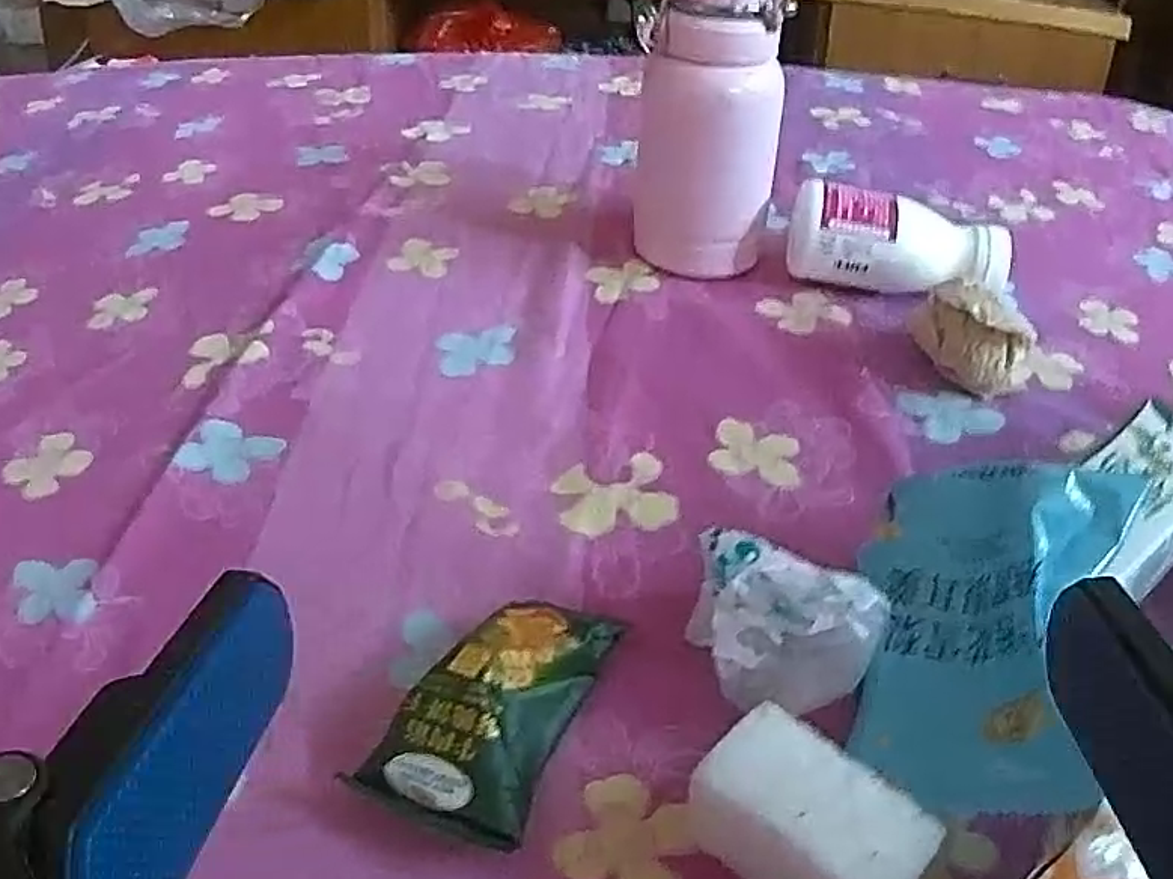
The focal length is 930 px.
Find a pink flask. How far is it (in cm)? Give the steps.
Position in the image: (706, 106)
Endpoints: (639, 97), (784, 109)
Size in pixels = √((784 − 639)² + (109 − 97)²) = 145 px
True size ≈ 6.8 cm
Depth = focal length × true size / size in pixels = 930 × 6.8 / 145 = 43.6 cm
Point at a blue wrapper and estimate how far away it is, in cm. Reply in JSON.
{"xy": [962, 635], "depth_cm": 24.5}
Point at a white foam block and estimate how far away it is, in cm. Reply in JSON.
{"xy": [816, 824], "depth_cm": 18.6}
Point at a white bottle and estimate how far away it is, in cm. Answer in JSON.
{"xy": [893, 237], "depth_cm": 43.4}
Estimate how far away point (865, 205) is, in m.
0.44
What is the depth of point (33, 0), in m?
1.52
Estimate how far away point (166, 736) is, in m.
0.08
